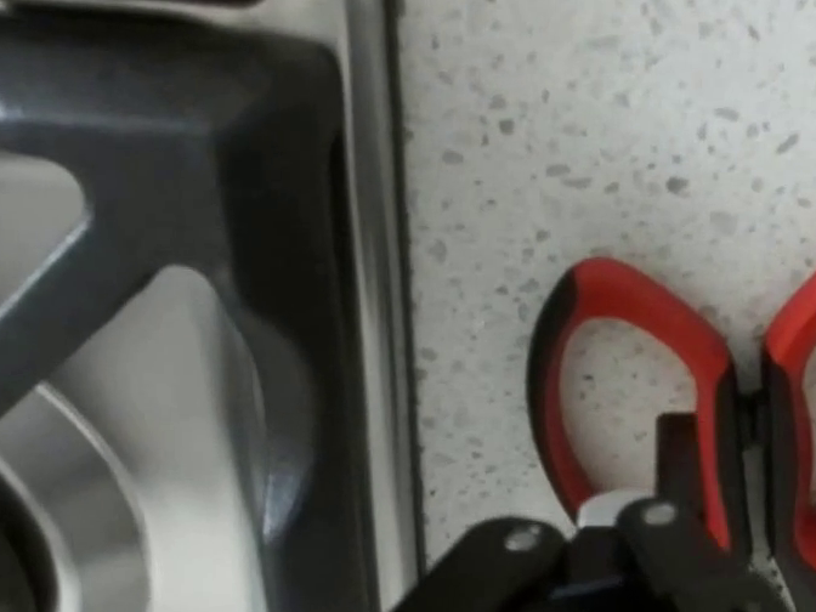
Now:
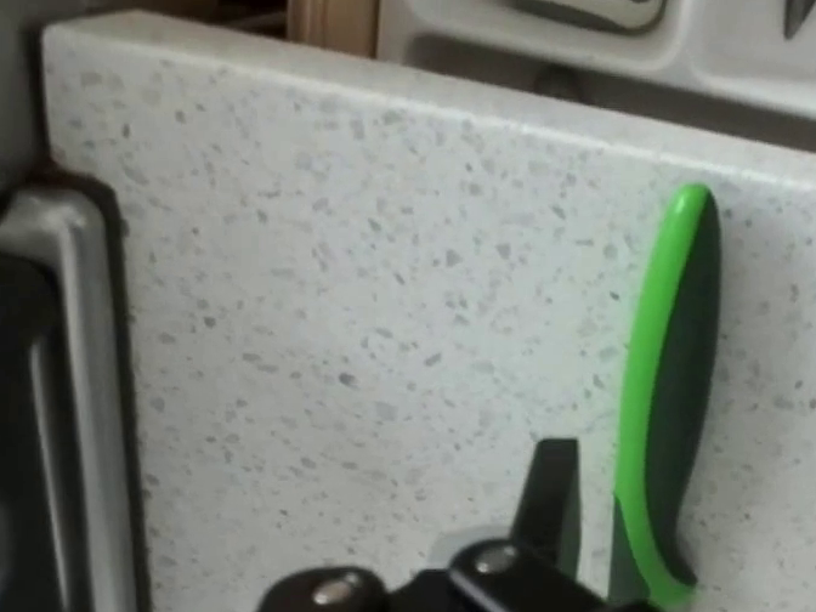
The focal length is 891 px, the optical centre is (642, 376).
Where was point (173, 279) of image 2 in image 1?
[459, 71]
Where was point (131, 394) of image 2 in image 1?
[405, 240]
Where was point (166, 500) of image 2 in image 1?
[446, 380]
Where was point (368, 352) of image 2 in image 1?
[706, 144]
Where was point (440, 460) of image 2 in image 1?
[786, 284]
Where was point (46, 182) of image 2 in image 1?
out of view
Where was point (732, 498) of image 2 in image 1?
out of view
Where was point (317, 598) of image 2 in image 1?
on the gripper
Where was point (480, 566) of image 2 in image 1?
on the gripper
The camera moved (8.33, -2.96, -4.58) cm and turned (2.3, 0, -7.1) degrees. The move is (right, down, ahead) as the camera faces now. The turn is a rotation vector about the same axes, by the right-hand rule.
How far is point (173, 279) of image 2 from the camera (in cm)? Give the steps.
Same point in image 1: (459, 71)
Lens distortion: small
Without the rotation = (459, 71) rotated by (-2.3, 0, 7.1) degrees = (498, 90)
Shift in x = 498 - 173 = 325 px
Pixels from centre = 498 - 642 = -144 px
Depth = (focal length * move right - pixels from centre * move ahead) / shift = (891 * 8.33 - (-144) * (-4.58)) / 325 = (7422.03 - 659.52) / 325 = 6762.51 / 325 = 20.8 cm
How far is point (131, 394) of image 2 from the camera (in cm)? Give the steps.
Same point in image 1: (405, 240)
Lens distortion: small
Without the rotation = (405, 240) rotated by (-2.3, 0, 7.1) degrees = (423, 248)
Shift in x = 423 - 131 = 292 px
Pixels from centre = 423 - 642 = -219 px
Depth = (focal length * move right - pixels from centre * move ahead) / shift = (891 * 8.33 - (-219) * (-4.58)) / 292 = (7422.03 - 1003.02) / 292 = 6419.01 / 292 = 22.0 cm
